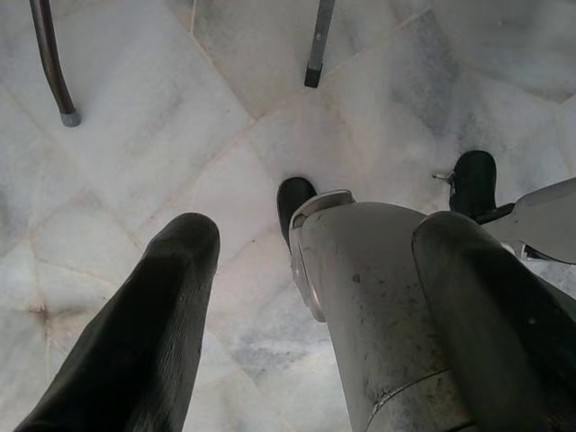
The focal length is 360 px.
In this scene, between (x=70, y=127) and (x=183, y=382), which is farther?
(x=70, y=127)

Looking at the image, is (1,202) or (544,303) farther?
(1,202)

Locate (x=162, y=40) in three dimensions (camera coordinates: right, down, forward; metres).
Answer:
(-0.198, -0.276, 0.553)

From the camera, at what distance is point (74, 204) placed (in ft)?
1.946

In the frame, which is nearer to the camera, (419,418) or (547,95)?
(419,418)

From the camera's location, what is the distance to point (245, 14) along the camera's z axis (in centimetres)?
55.0

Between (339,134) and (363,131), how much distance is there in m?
0.038

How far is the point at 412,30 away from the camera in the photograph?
565 mm

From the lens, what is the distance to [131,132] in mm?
575

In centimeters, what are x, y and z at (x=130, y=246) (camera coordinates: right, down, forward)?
(-27.0, 4.4, 60.6)

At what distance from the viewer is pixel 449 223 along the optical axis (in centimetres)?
9.1

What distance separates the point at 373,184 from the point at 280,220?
0.542 feet

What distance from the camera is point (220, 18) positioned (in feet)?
1.804

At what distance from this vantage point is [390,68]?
1.879 ft

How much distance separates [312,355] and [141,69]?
1.807 feet

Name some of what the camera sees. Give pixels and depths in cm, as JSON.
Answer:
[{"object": "marble floor", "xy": [135, 153], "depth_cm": 58.1}]

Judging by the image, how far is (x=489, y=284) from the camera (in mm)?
69

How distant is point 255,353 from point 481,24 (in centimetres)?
65.7
